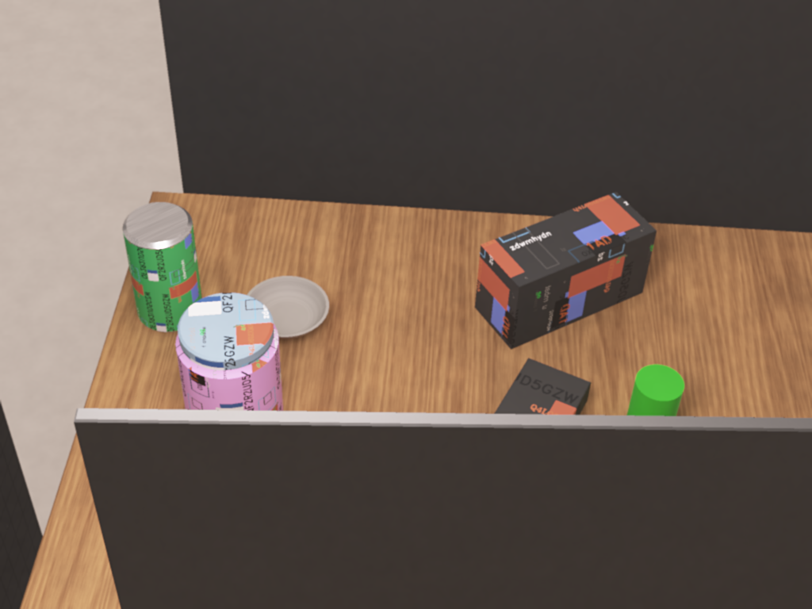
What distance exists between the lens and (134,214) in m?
1.20

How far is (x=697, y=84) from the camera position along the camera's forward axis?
1.46 meters

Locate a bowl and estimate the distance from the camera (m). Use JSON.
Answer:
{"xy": [293, 304], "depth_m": 1.285}

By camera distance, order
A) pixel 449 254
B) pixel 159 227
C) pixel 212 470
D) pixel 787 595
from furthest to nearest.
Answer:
1. pixel 449 254
2. pixel 159 227
3. pixel 787 595
4. pixel 212 470

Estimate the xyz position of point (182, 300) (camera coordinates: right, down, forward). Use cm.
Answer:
(-21.9, -0.4, 123.0)

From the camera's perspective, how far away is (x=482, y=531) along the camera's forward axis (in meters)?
0.62

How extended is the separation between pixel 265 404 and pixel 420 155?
1.835ft

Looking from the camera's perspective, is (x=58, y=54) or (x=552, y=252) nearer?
(x=552, y=252)

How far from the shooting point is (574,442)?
1.872ft

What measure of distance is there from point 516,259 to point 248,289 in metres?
0.29

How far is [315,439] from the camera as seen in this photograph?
56.8 centimetres

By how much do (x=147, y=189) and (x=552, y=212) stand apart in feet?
4.74

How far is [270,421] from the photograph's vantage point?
0.56 meters

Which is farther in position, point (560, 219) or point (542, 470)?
point (560, 219)

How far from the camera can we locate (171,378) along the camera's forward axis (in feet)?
3.99

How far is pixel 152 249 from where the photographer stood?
1.17m

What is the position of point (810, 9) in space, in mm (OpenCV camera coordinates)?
(446, -324, 1380)

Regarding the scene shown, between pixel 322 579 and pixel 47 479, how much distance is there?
1.73 m

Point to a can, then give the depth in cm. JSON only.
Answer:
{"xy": [162, 263], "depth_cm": 118.7}
